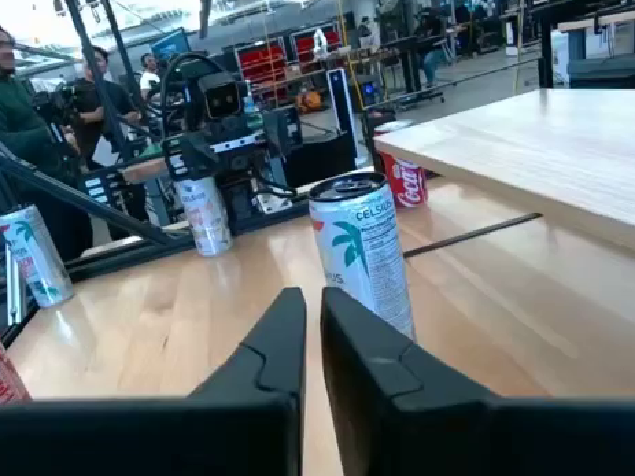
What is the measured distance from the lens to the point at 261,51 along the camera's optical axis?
446.4 centimetres

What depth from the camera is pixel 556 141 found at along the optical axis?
12.71 inches

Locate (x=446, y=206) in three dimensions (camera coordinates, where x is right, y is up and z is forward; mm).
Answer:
(180, 44, 656)

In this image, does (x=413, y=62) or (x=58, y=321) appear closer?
(x=58, y=321)

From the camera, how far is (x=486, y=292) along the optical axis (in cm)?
43.6

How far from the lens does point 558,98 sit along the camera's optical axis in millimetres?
449

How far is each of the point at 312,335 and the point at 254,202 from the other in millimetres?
378

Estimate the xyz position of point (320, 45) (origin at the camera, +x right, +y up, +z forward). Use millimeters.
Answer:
(17, 1899, 4464)

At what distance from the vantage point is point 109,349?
48.9 cm

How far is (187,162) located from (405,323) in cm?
36.6

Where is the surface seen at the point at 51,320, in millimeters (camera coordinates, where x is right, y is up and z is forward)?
(-381, -118, 602)

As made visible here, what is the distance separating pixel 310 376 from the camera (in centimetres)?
37.5

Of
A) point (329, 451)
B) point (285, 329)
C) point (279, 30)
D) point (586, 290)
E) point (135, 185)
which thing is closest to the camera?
point (285, 329)

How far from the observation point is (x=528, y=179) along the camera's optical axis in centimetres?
27.1

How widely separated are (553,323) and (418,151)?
0.174m

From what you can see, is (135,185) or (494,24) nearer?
(135,185)

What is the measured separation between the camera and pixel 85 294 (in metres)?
0.662

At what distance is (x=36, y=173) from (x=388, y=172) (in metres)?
0.547

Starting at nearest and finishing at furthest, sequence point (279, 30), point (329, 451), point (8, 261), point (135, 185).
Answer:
1. point (329, 451)
2. point (8, 261)
3. point (135, 185)
4. point (279, 30)

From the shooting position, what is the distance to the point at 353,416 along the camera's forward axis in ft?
0.269

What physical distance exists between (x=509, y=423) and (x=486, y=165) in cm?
29.4

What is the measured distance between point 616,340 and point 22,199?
2.551 feet

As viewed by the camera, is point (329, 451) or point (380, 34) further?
point (380, 34)
